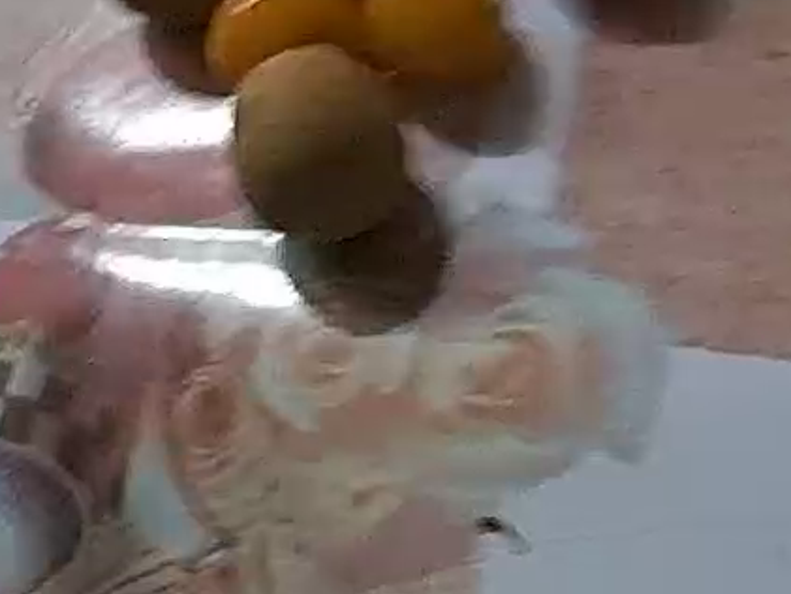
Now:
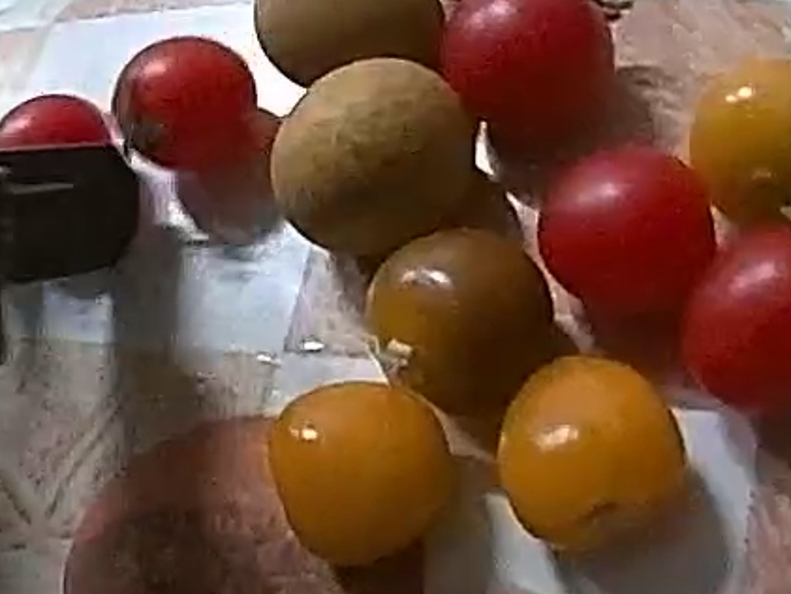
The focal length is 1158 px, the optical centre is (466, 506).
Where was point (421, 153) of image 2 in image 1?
out of view
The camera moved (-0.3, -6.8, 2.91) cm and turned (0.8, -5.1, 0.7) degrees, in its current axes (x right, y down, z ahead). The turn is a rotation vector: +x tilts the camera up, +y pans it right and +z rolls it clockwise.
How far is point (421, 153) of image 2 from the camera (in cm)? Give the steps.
Match in image 1: out of view, so can't triangulate
Estimated depth ≈ 14.0 cm
